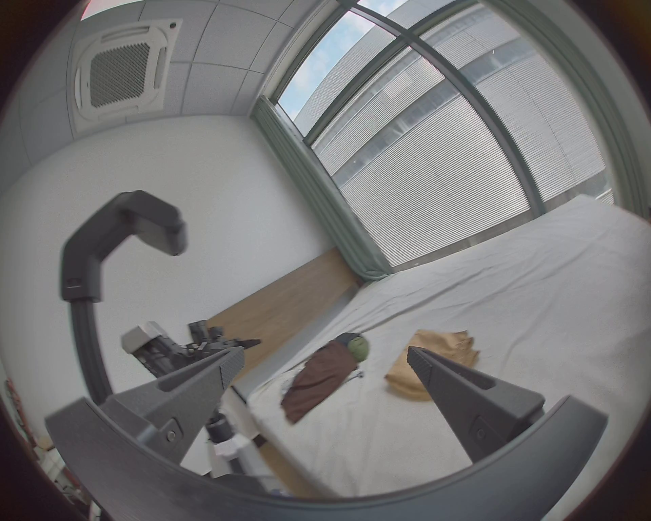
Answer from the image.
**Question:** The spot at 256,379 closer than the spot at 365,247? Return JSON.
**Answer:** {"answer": true}

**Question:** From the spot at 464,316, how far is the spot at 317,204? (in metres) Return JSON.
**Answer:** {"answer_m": 1.49}

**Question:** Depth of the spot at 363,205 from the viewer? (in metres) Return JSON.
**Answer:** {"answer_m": 1.56}

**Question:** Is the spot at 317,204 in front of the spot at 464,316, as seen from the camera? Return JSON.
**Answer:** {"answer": false}

